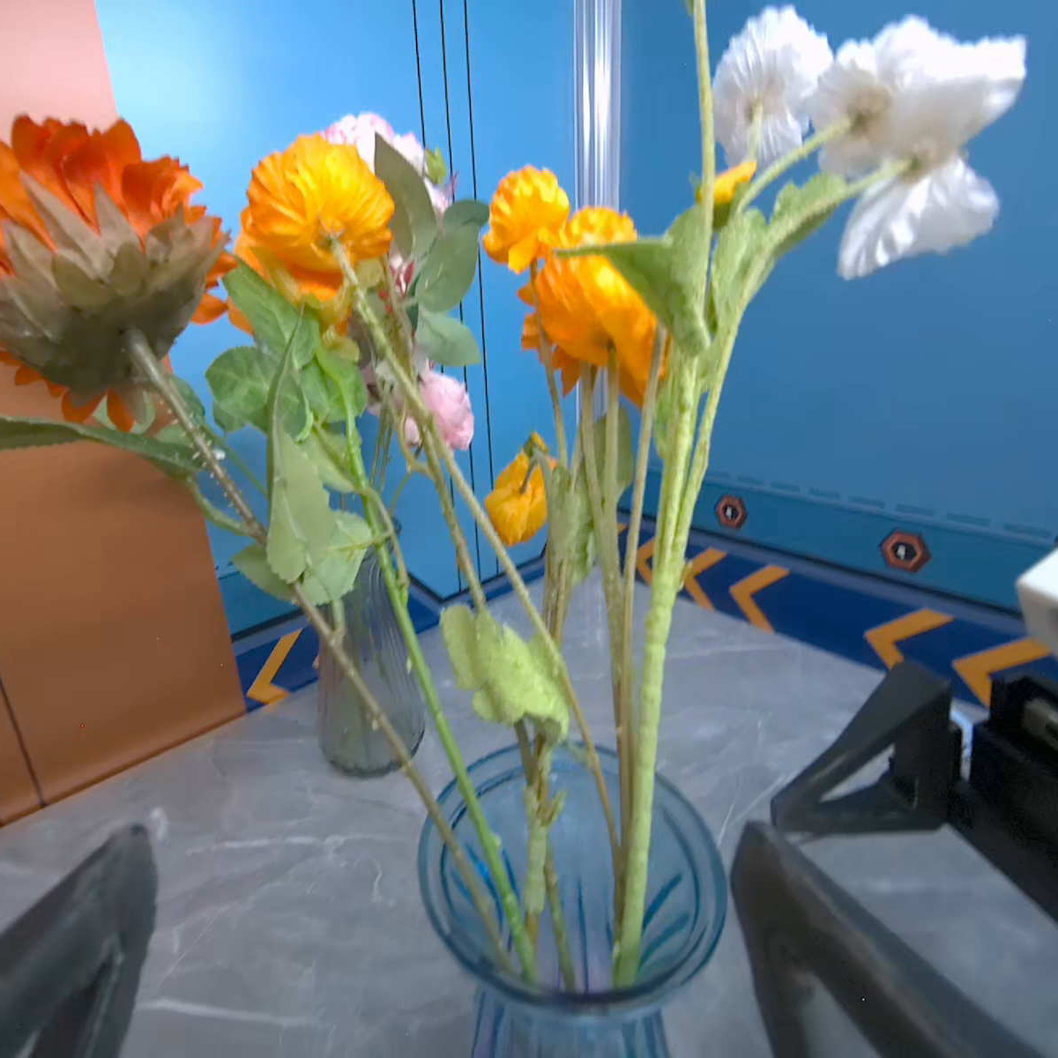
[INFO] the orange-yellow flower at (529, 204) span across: 3.0 centimetres
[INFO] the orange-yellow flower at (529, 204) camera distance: 22.8 centimetres
